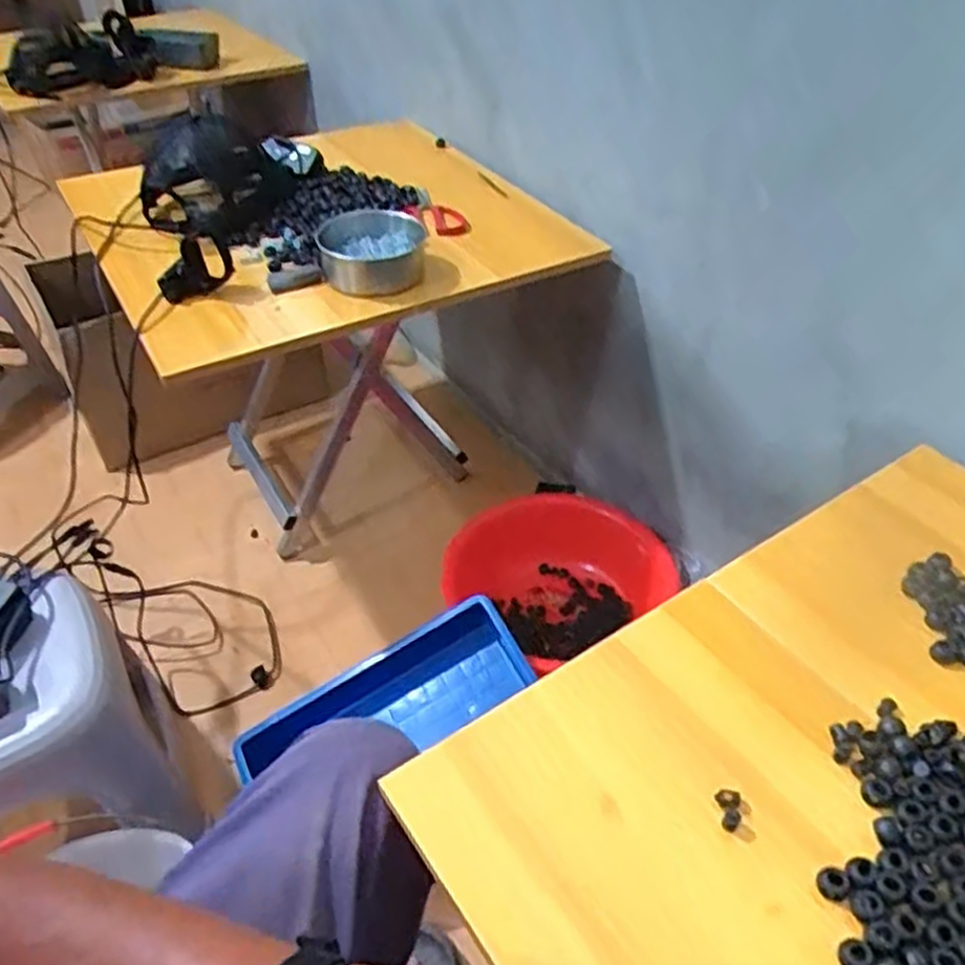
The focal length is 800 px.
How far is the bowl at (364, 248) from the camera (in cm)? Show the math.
Edge pixels: (315, 242), (426, 242)
True span ≈ 13.5 cm
Span in the image = 426 − 315 = 111 px
Depth = focal length × true span ÷ span in the image = 800 × 13.5 ÷ 111 = 97.3 cm
